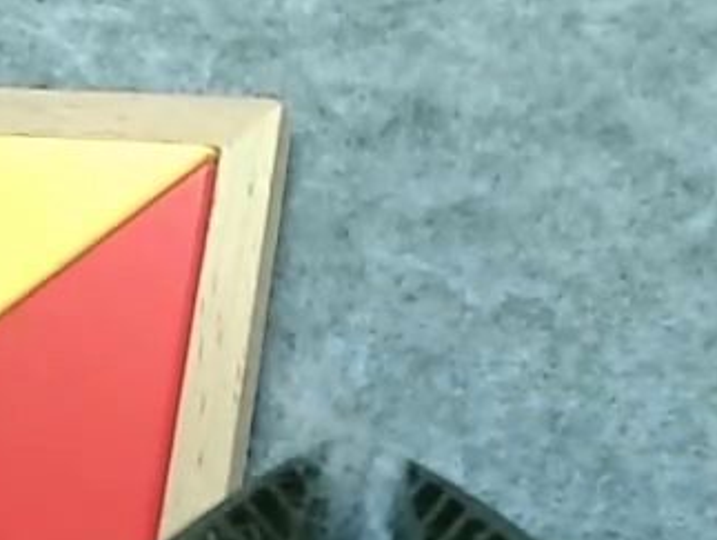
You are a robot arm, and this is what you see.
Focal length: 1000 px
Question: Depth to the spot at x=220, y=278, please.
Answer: 6.3 in

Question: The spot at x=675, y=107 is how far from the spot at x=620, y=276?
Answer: 1.3 in

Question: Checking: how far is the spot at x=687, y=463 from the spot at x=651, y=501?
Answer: 0.3 in

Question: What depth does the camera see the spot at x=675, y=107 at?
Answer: 6.7 in

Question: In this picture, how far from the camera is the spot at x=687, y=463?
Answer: 6.0 in

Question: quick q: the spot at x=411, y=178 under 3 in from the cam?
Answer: No

